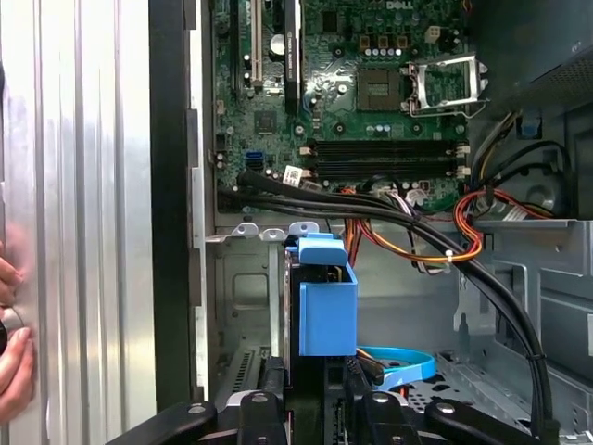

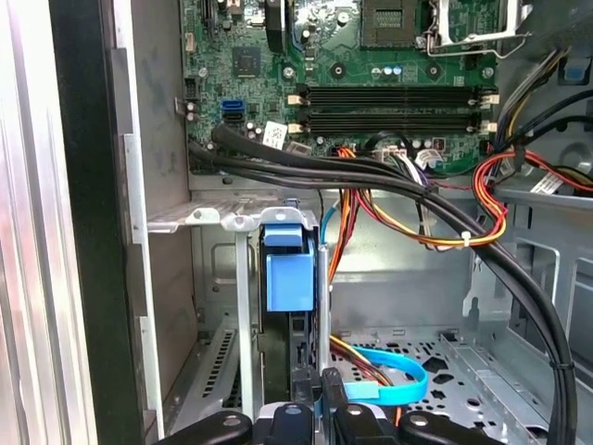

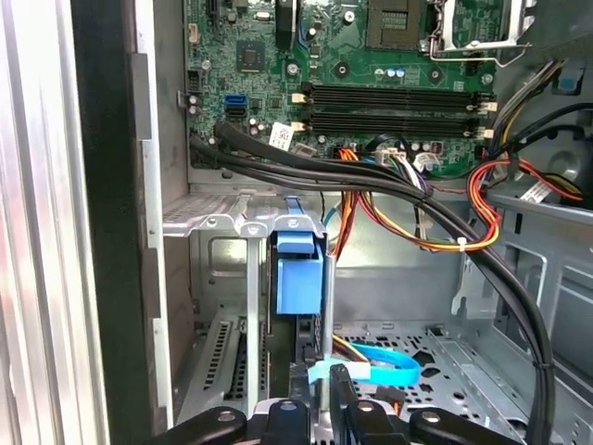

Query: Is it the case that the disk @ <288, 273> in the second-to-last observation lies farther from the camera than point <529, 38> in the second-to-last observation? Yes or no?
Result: No
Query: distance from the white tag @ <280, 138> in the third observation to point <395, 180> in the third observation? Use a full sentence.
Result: The white tag @ <280, 138> in the third observation and point <395, 180> in the third observation sit about 0.083 meters from each other.
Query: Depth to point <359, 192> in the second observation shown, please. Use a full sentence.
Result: From where the picture was taken, point <359, 192> in the second observation shown is about 0.242 meters away.
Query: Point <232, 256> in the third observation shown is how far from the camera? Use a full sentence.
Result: The image puts point <232, 256> in the third observation shown at a depth of 0.325 meters.
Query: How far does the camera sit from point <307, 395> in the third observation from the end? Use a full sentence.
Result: Point <307, 395> in the third observation from the end sits 0.135 meters from the camera.
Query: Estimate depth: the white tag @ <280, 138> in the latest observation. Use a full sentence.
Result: The white tag @ <280, 138> in the latest observation appears at a camera distance of 0.226 meters.
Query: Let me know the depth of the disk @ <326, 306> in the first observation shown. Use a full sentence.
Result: By my estimate, the disk @ <326, 306> in the first observation shown is 0.130 meters from the camera.
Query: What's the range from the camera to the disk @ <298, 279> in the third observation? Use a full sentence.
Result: The disk @ <298, 279> in the third observation sits 0.172 meters from the camera.
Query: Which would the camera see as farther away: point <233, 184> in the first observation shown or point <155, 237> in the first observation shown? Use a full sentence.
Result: Of point <233, 184> in the first observation shown and point <155, 237> in the first observation shown, the one with the larger depth is point <233, 184> in the first observation shown.
